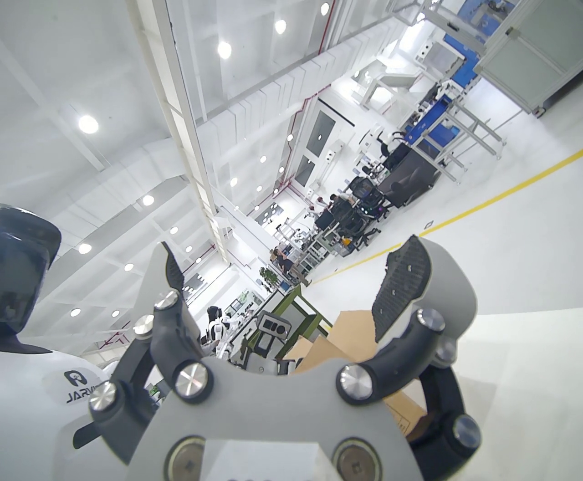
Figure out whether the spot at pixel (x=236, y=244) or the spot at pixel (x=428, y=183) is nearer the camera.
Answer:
the spot at pixel (x=428, y=183)
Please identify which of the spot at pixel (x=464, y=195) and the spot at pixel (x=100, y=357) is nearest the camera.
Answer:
the spot at pixel (x=464, y=195)
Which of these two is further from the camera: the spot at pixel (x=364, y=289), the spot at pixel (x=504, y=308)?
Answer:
the spot at pixel (x=364, y=289)
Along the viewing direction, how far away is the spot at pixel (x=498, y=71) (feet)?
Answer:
roughly 6.2 ft
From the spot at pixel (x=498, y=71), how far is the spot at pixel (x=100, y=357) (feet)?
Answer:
roughly 32.4 ft
